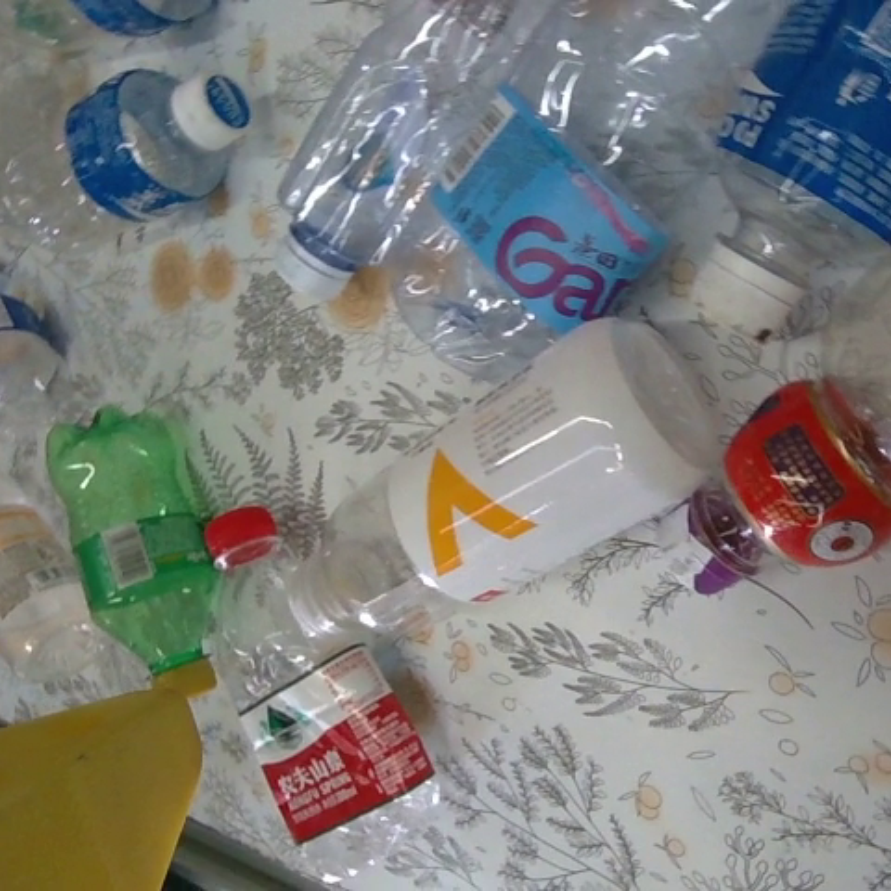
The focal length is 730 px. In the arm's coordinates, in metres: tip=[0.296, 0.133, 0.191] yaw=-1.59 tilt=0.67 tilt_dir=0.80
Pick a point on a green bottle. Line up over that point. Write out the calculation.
Green bottle: pixel (119, 468)
Spot straight below the gripper: (785, 564)
Error right in the image ≈ -0.340 m
Error up in the image ≈ 0.028 m
Image right, in the arm's axes = (cos(yaw), sin(yaw)) = (cos(-1.59), sin(-1.59)) = (-0.019, -1.000)
Image up, in the arm's axes = (-sin(yaw), cos(yaw)) = (1.000, -0.019)
Move = error right · image right + error up · image up = -0.340 · (-0.019, -1.000) + 0.028 · (1.000, -0.019) = (0.034, 0.339) m
Goal = tip + move = (0.296, 0.133) + (0.034, 0.339) = (0.330, 0.472) m
Length of the move = √(0.034² + 0.339²) = 0.341 m
Lined up already (within 0.02 m)? 0.341 ≥ 0.02, so no
